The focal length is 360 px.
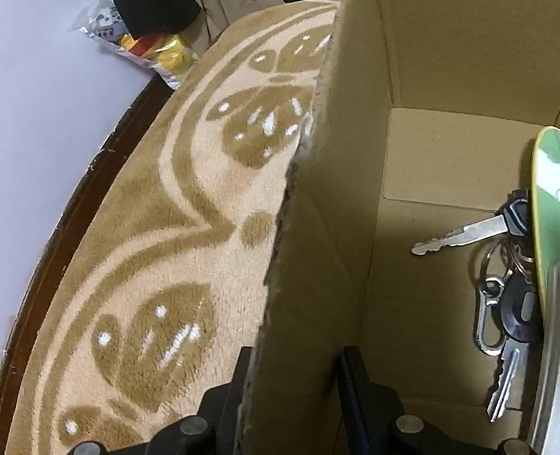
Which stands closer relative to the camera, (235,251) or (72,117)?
(235,251)

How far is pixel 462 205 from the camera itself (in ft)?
0.562

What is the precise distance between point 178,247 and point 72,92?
908mm

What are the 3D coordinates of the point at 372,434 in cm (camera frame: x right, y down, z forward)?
(2.1, 4.7, 7.0)

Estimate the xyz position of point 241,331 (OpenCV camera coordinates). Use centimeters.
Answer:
(-2.2, 5.8, 19.3)

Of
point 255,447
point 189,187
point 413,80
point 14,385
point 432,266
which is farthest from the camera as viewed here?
point 14,385

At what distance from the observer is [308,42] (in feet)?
1.061

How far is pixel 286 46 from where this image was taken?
33.2cm

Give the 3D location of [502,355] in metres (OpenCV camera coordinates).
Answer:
(0.100, 0.056, 0.130)

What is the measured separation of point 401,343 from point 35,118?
3.378 ft

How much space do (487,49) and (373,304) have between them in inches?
5.80

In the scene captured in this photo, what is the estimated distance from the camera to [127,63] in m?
0.986

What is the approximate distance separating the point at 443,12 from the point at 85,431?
0.340 metres

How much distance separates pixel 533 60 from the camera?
0.139 meters

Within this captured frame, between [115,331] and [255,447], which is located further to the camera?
[115,331]

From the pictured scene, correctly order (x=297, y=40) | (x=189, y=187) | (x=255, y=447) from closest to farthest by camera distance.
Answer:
(x=255, y=447), (x=189, y=187), (x=297, y=40)

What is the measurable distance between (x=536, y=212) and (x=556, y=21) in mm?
99

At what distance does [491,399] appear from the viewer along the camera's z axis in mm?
125

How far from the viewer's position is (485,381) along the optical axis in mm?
131

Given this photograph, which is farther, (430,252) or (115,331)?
(115,331)

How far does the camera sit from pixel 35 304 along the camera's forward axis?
857mm

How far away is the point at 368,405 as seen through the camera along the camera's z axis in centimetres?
8.0

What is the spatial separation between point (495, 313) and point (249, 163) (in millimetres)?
190
